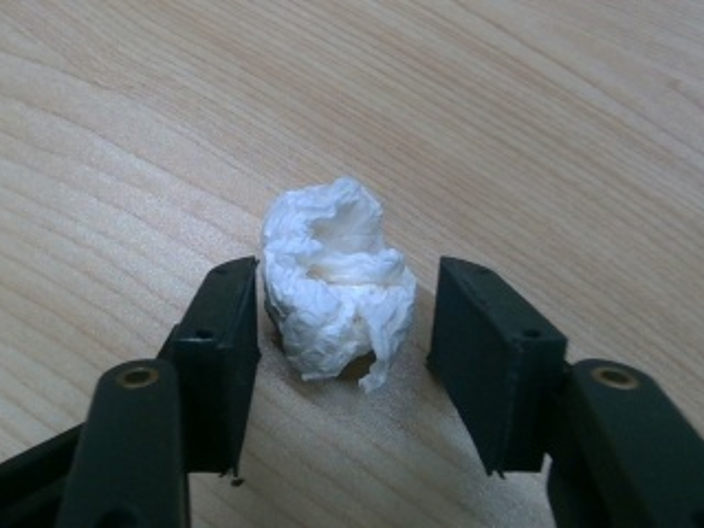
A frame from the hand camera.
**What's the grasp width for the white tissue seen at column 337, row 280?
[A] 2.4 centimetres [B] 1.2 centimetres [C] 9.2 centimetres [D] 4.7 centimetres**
A

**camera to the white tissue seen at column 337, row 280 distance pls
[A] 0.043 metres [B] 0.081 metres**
B

